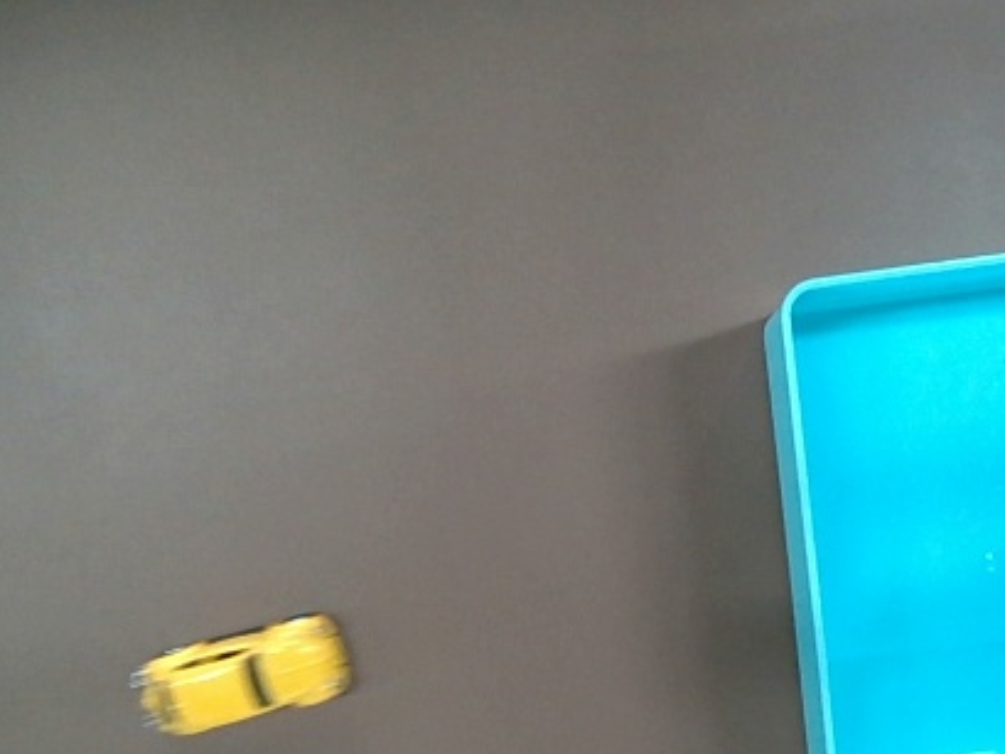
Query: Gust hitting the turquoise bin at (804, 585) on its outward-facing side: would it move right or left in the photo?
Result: left
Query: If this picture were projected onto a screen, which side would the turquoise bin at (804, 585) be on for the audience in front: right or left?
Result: right
